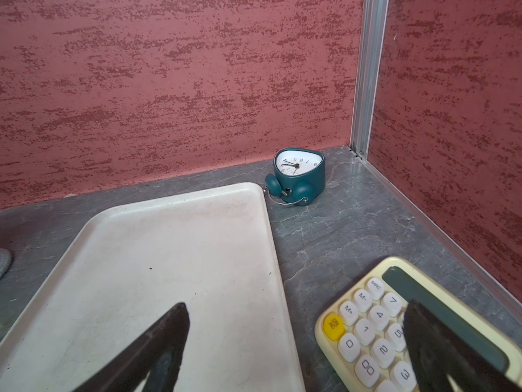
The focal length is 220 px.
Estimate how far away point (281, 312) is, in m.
0.224
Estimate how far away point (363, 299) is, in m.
0.208
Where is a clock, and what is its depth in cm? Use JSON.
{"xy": [295, 183], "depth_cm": 33.0}
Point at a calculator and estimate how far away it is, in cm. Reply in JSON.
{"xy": [358, 330], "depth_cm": 18.8}
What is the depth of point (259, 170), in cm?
44.9
